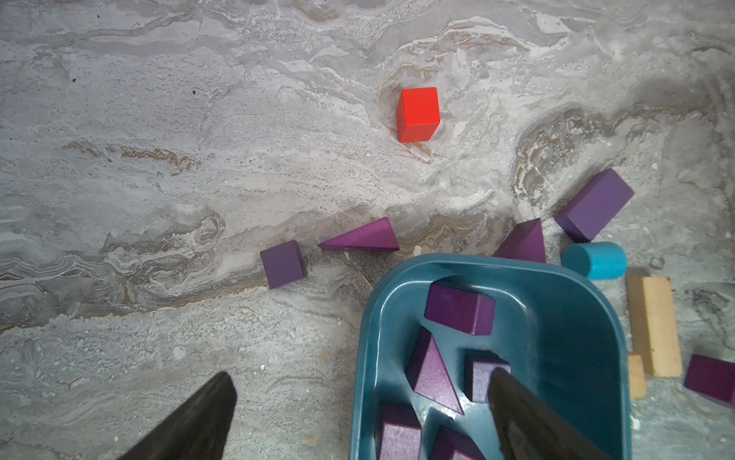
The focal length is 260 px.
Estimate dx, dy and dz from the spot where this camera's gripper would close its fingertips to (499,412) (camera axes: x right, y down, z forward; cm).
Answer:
(4.7, 0.6, -0.8)

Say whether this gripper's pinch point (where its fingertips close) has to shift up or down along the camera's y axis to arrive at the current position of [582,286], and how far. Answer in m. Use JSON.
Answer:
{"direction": "up", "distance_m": 0.021}

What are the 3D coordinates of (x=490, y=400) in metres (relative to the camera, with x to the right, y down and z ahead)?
(0.047, 0.056, 0.094)

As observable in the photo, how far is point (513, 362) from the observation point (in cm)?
21.3

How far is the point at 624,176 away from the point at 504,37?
164mm

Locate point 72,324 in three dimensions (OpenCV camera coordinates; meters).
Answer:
(-0.237, 0.068, 0.211)

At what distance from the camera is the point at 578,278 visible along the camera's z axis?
0.522 feet

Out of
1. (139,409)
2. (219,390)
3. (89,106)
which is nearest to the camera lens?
(219,390)

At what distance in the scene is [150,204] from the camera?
8.78 inches

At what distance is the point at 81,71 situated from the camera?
23.5 cm

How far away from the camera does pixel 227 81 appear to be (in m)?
0.237

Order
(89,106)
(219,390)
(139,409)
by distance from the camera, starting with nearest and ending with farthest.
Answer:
(219,390) < (139,409) < (89,106)

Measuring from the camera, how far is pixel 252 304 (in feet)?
0.708

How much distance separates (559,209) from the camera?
0.758ft

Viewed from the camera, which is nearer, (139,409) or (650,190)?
(139,409)

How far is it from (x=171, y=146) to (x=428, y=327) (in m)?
0.268

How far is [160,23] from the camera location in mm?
242

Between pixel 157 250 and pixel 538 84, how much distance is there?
0.370 m

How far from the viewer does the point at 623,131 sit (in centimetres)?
24.0

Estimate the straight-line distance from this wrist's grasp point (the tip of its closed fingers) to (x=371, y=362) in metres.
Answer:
0.115

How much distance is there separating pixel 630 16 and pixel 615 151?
132mm

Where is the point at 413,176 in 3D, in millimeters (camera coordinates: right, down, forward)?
(47, -48, 230)

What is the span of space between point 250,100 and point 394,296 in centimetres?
20.9

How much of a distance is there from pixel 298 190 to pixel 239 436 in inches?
7.55

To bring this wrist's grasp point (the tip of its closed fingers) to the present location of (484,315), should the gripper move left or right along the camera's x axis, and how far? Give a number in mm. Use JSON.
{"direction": "right", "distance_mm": 92}

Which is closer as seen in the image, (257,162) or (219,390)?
(219,390)
